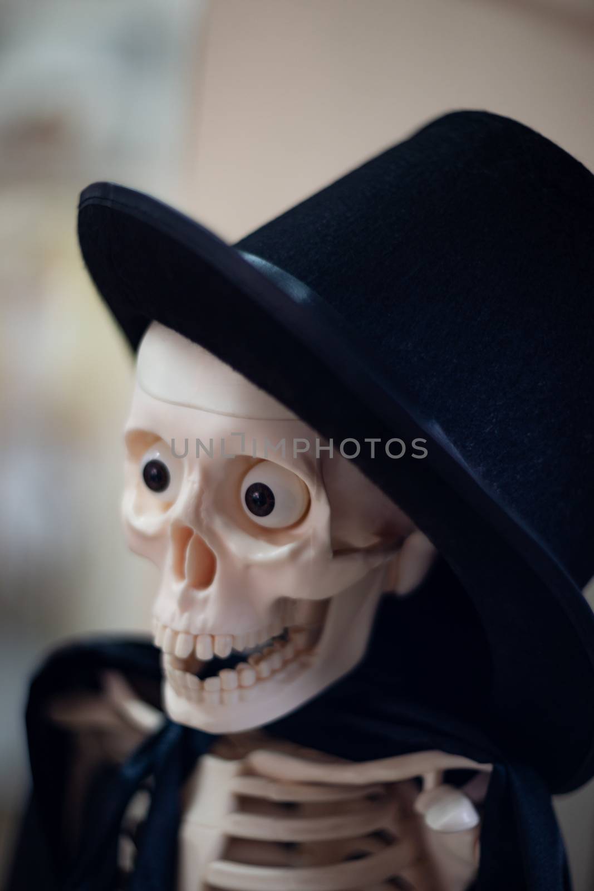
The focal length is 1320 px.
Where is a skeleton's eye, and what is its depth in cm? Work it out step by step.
Pixel: (273, 495)
Opposite edges: (246, 475), (302, 516)
Apparent size = √((302 − 246)² + (516 − 475)²) = 69 px
True size ≈ 2.8 cm
Distance = focal length × true size / apparent size = 1320 × 2.8 / 69 = 53.6 cm
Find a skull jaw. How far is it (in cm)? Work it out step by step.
Pixel: (297, 677)
Opposite edges: (197, 729), (382, 588)
Apparent size = √((382 − 197)² + (729 − 588)²) = 233 px
True size ≈ 10.1 cm
Distance = focal length × true size / apparent size = 1320 × 10.1 / 233 = 57.2 cm
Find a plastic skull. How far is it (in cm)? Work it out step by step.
Pixel: (251, 540)
Opposite edges: (155, 323), (304, 700)
Apparent size = √((304 − 155)² + (700 − 323)²) = 405 px
True size ≈ 16.9 cm
Distance = focal length × true size / apparent size = 1320 × 16.9 / 405 = 55.1 cm
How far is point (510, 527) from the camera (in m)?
0.486
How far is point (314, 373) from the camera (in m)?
0.487
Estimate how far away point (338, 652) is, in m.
0.581
